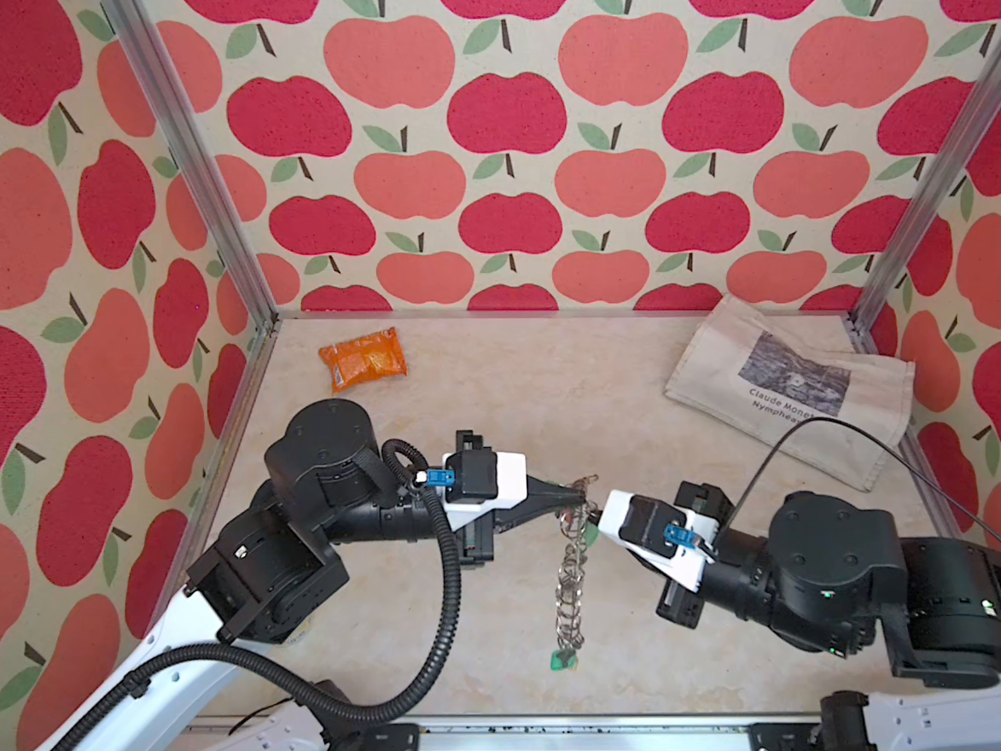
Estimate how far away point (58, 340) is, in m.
0.731
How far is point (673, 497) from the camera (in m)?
0.468
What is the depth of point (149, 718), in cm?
40.0
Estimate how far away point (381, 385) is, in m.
1.127
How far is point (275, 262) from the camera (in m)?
1.193
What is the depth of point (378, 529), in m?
0.469
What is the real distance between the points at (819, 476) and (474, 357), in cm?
63.3
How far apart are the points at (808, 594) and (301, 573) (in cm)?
32.4
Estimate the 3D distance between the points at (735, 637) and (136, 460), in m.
0.862
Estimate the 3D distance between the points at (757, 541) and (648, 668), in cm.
46.5
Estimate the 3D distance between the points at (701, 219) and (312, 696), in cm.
99.2
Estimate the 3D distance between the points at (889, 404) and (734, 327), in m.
0.282
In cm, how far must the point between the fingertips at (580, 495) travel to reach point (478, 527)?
9.2
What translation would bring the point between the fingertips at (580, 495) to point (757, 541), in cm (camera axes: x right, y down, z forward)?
12.1, 2.1, -6.0
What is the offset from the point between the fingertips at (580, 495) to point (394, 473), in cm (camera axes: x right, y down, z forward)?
-14.5, -2.2, -2.4
